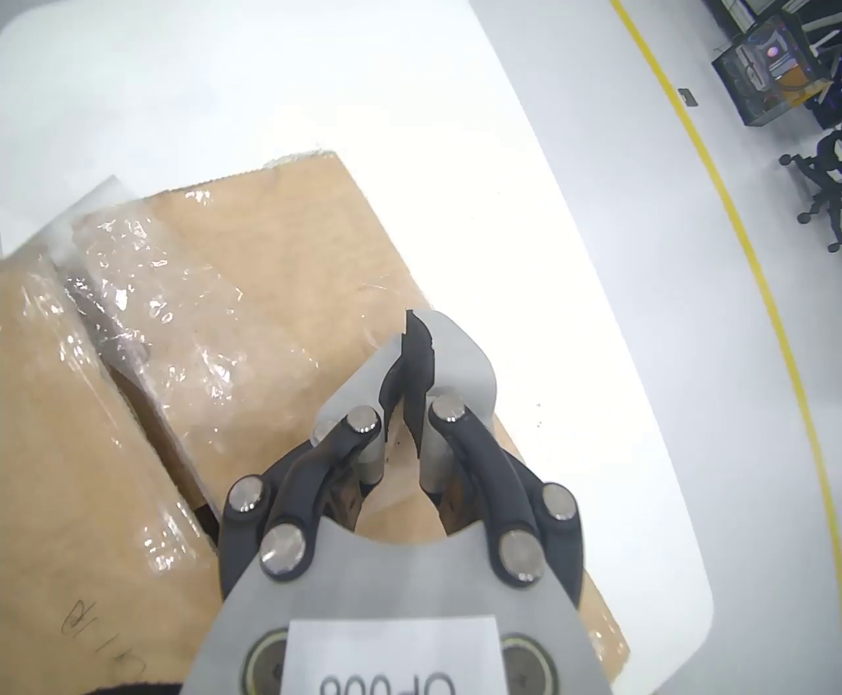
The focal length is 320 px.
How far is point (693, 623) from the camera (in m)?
0.34
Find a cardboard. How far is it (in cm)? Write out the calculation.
Location: (293, 232)
Edges: (141, 370), (389, 240)
Span in pixels = sqrt((389 - 141)^2 + (370 - 240)^2) = 280 px
Actual span ≈ 11.6 cm
Depth = focal length * actual span / span in pixels = 320 * 11.6 / 280 = 13.3 cm
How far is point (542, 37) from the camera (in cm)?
131.3
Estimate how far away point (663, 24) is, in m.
1.57
